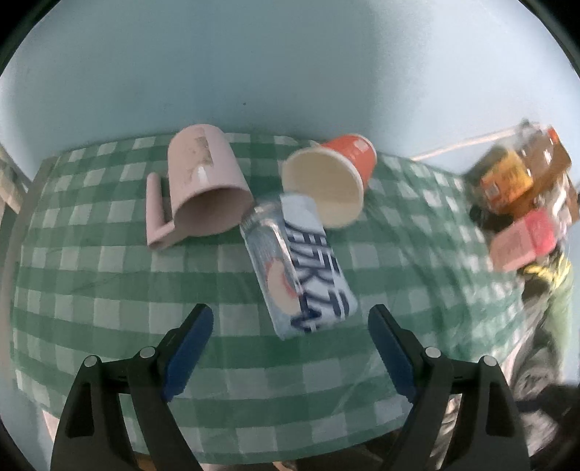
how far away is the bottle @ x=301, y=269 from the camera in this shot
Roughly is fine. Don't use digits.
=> fifteen centimetres
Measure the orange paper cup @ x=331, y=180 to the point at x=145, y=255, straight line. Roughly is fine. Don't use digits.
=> nineteen centimetres
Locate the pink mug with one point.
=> x=202, y=185
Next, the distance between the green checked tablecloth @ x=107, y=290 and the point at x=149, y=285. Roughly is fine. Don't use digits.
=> five centimetres
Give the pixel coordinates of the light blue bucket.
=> not in frame
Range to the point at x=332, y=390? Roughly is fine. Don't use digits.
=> seventeen centimetres
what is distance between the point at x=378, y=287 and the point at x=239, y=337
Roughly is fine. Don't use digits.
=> fifteen centimetres
